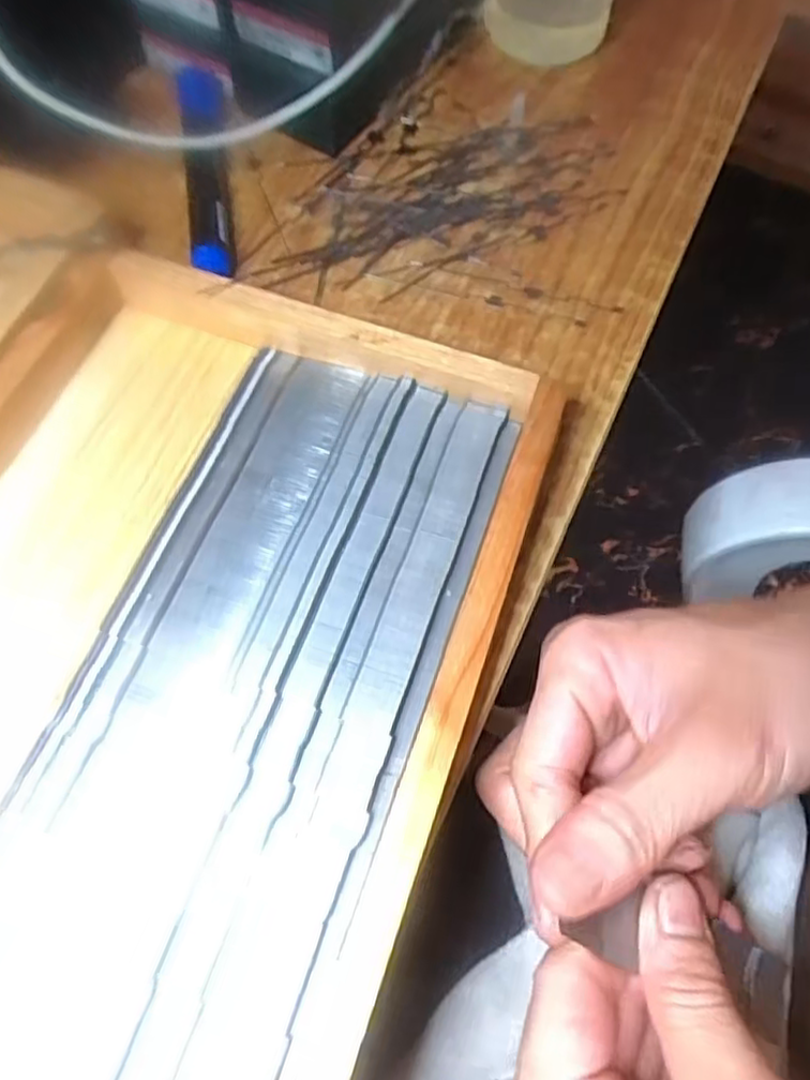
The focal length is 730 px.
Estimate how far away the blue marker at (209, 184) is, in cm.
33.5
